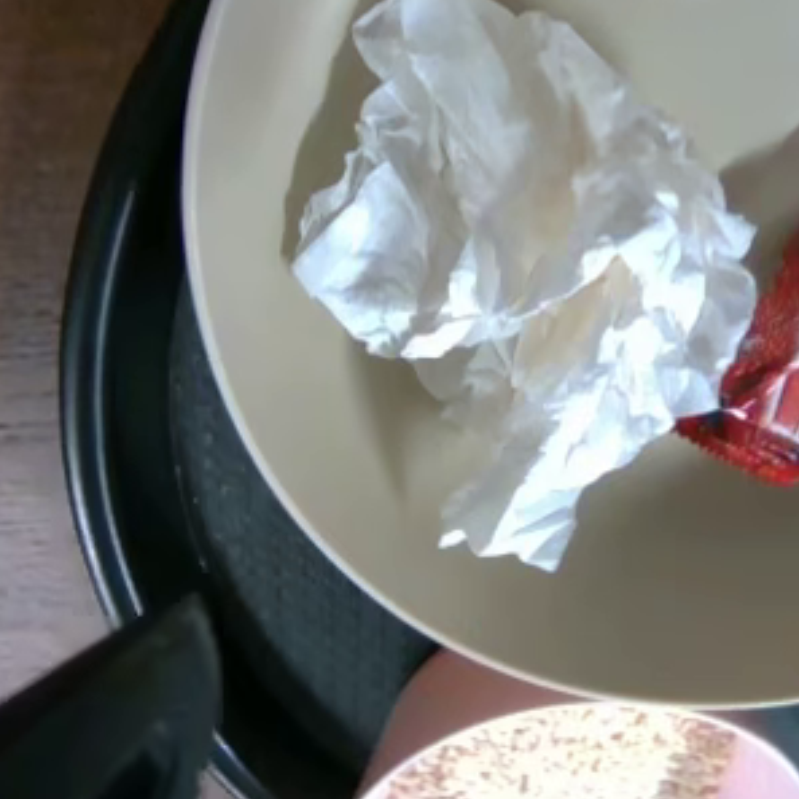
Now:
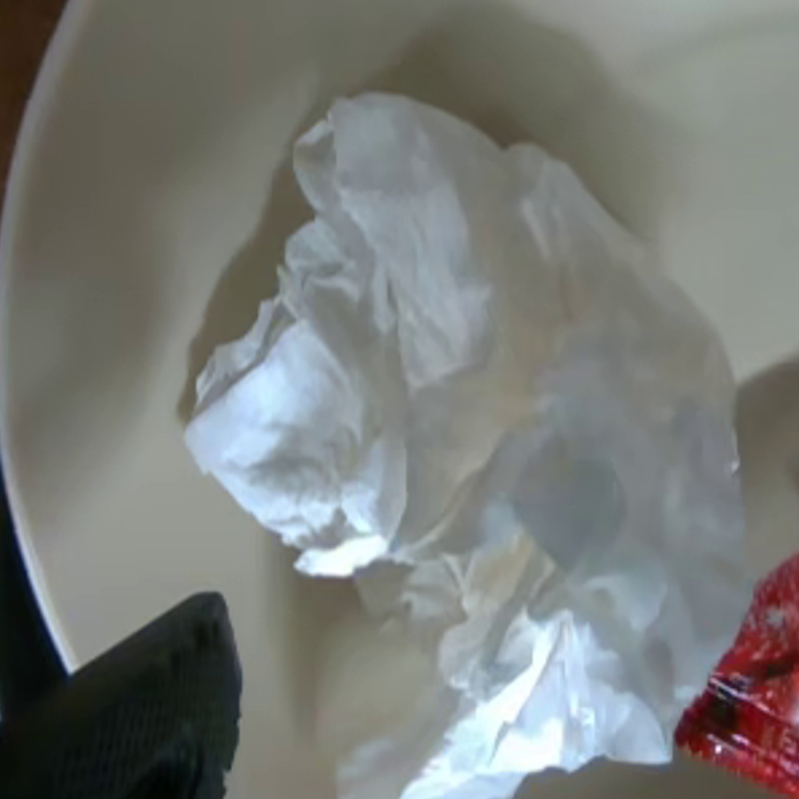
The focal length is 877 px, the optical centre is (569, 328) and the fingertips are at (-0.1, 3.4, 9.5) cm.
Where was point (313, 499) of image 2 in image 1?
[395, 309]
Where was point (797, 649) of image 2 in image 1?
[765, 363]
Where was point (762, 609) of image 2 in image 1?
[742, 339]
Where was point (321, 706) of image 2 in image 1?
[407, 480]
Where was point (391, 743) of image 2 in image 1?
[478, 485]
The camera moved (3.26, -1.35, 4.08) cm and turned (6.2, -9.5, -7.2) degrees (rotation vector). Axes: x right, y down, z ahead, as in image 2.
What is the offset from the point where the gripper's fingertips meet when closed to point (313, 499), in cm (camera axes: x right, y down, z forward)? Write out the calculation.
Match in image 1: (395, 309)
Lens distortion: small
With the camera's turn undone = (395, 309) rotated by (-6.2, 9.5, 7.2) degrees = (540, 391)
Disparity in x = 540 - 313 = 227 px
Pixels from centre = 540 - 569 = -29 px
Depth = (focal length * move right - pixels from centre * move ahead) / disparity = (877 * 3.26 - (-29) * 4.08) / 227 = (2859.02 - (-118.32)) / 227 = 2977.34 / 227 = 13.1 cm
Right of the camera = (x - centre x) * depth / focal length = (313 - 569) * 13.1 / 877 = -3.8 cm
Down from the camera = (y - centre y) * depth / focal length = (499 - 328) * 13.1 / 877 = 2.6 cm
From the fingertips = (right, down, depth) - fingertips = (-3.8, 2.6, 13.1) - (-0.1, 3.4, 9.5) = (-3.7, -0.8, 3.6) cm
Between the fingers? no
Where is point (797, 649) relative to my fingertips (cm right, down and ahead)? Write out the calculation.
Match in image 1: (765, 363)
Lens distortion: small
With the camera's turn undone = (765, 363) rotated by (-6.2, 9.5, 7.2) degrees = (916, 499)
Disparity in y = 499 - 649 = -150 px
Pixels from centre = 499 - 328 = 171 px
Depth = (focal length * move down - pixels from centre * move ahead) / disparity = (877 * (-1.35) - 171 * 4.08) / (-150) = (-1183.95 - 697.68) / (-150) = -1881.63 / (-150) = 12.5 cm
Right of the camera = (x - centre x) * depth / focal length = (797 - 569) * 12.5 / 877 = 3.2 cm
Down from the camera = (y - centre y) * depth / focal length = (649 - 328) * 12.5 / 877 = 4.6 cm
From the fingertips = (right, down, depth) - fingertips = (3.2, 4.6, 12.5) - (-0.1, 3.4, 9.5) = (3.3, 1.2, 3.0) cm
Between the fingers? no
